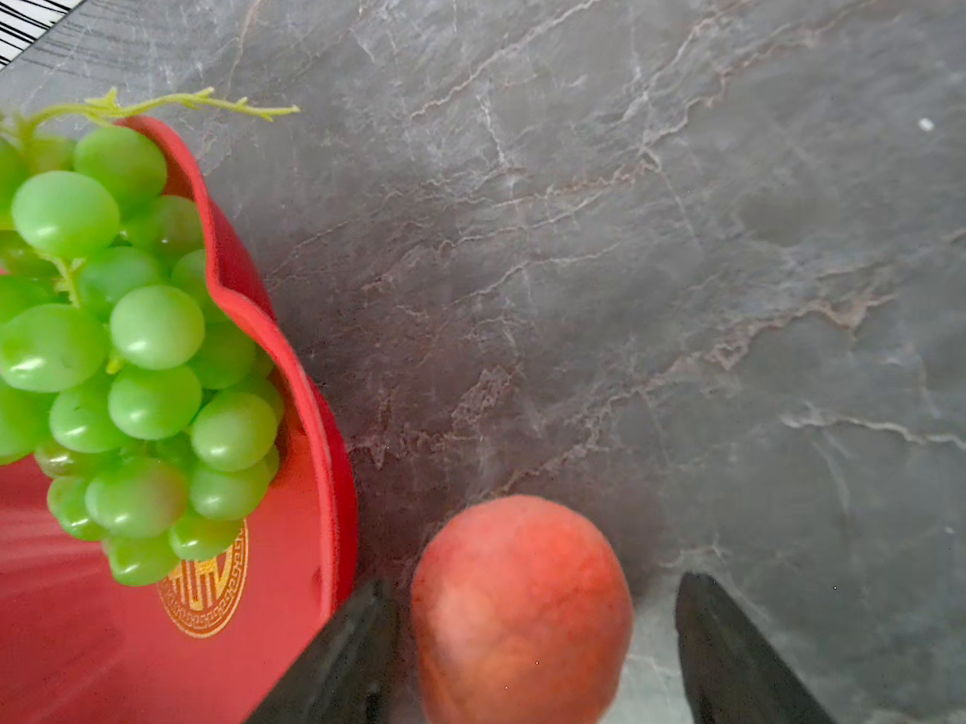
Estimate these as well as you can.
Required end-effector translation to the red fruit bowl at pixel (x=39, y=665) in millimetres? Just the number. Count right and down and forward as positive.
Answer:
(-195, +117, +56)
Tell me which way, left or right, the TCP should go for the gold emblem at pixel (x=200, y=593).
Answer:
left
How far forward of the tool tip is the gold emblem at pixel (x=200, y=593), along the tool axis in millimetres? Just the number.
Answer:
57
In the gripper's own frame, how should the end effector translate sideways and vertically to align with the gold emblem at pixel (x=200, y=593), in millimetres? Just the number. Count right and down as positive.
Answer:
(-121, +77)
